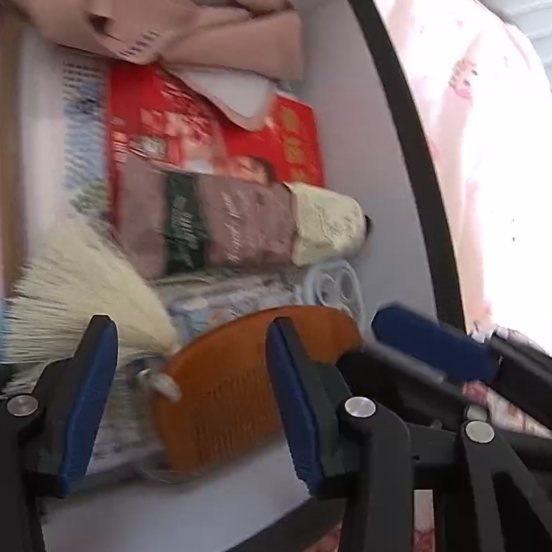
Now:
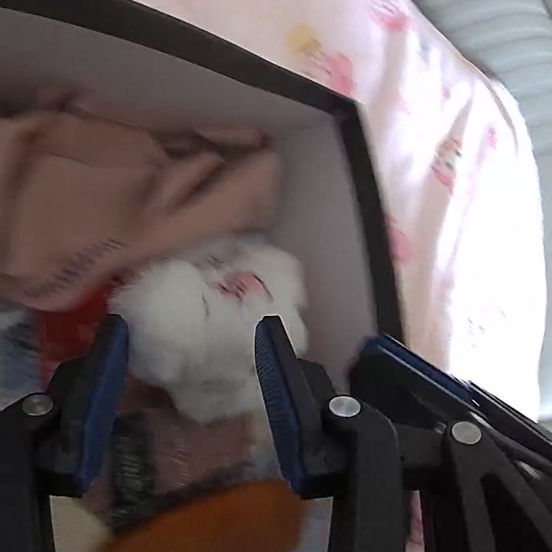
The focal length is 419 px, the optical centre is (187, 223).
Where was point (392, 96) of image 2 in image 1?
[406, 18]
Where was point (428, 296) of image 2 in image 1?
[458, 196]
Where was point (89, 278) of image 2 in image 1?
[151, 52]
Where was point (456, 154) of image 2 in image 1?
[473, 73]
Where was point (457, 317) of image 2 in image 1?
[487, 220]
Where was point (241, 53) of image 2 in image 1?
out of view
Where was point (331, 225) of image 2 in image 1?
[352, 76]
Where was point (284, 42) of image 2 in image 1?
out of view
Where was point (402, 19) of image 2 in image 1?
out of view
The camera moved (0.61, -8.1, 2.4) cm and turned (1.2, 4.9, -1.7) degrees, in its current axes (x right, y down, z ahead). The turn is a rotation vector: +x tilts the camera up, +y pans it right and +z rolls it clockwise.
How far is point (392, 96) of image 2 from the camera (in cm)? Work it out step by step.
Same point in image 1: (406, 18)
Lens distortion: too large to triangulate
Depth ≈ 38.0 cm
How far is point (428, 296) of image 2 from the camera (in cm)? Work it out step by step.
Same point in image 1: (458, 196)
Lens distortion: too large to triangulate
Depth ≈ 34.0 cm
